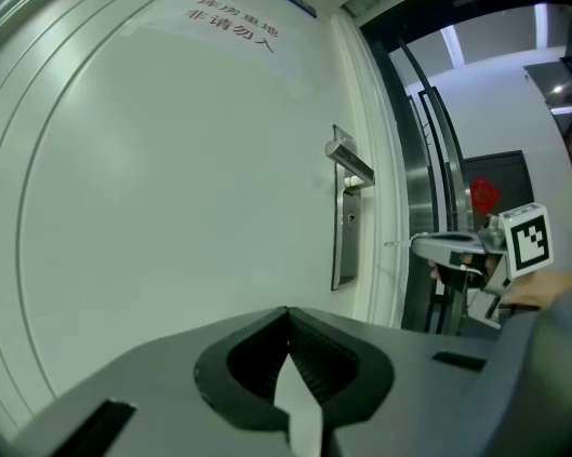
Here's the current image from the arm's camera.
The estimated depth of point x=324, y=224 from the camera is 27.6 cm.
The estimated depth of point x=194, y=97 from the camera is 15.9 cm.
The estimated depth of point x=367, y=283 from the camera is 32.3 cm.
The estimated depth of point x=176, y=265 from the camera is 15.2 cm.
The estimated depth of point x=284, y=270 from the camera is 22.7 cm.
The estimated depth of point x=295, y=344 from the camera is 9.3 cm.
